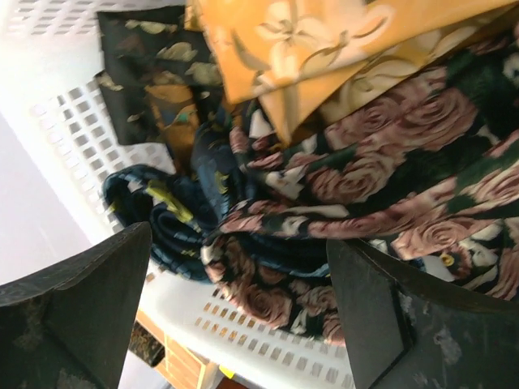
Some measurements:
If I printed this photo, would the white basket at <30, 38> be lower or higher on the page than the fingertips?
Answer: The white basket at <30, 38> is higher in the photo.
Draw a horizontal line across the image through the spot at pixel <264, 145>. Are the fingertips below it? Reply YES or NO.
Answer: YES.
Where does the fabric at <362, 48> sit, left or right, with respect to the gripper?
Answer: For the fabric at <362, 48>, it's right.
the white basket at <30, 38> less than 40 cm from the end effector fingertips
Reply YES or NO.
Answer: YES
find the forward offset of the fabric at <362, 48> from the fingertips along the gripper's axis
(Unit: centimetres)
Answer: Approx. 1.5 cm.
